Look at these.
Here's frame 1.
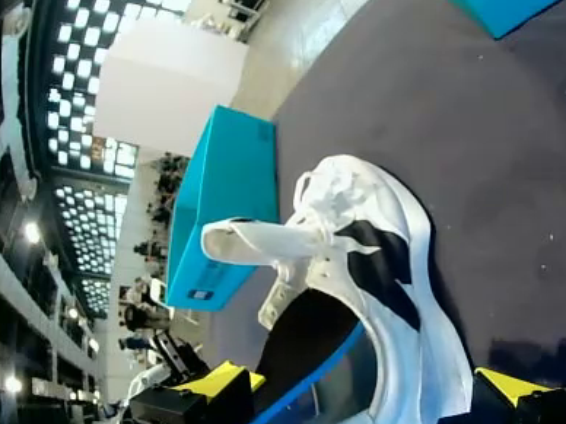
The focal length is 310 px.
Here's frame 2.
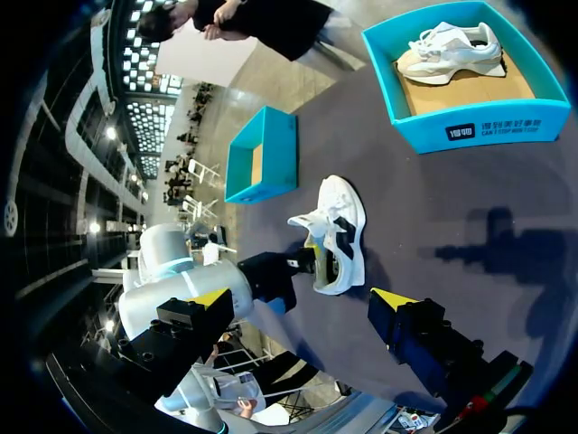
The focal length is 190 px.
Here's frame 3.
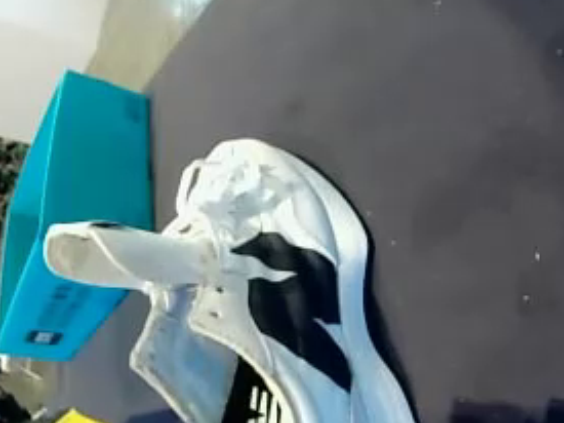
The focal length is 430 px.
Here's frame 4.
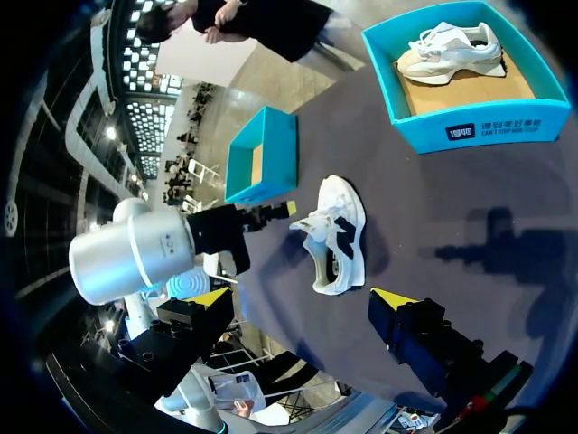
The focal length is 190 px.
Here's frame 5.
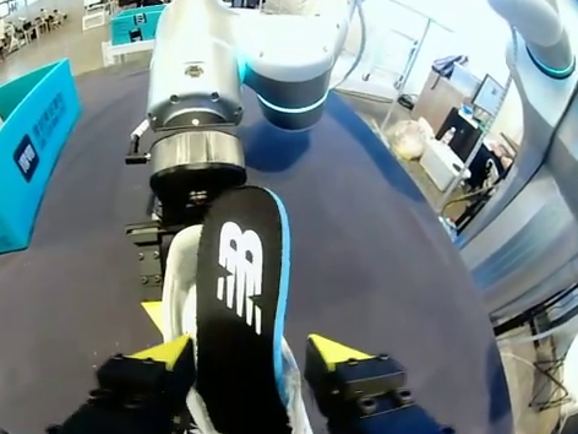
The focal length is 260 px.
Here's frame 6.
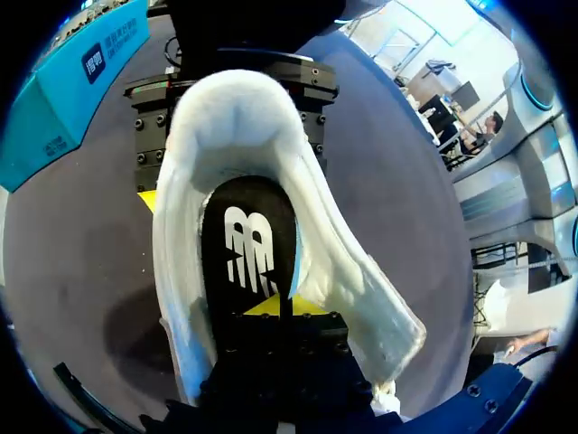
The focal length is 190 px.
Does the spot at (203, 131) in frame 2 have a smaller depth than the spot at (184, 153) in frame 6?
no
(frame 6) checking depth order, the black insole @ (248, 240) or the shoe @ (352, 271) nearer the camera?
the shoe
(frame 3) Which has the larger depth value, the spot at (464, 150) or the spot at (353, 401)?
the spot at (464, 150)
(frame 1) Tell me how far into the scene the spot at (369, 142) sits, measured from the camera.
0.346 metres
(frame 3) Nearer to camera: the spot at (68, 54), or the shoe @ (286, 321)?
the shoe @ (286, 321)
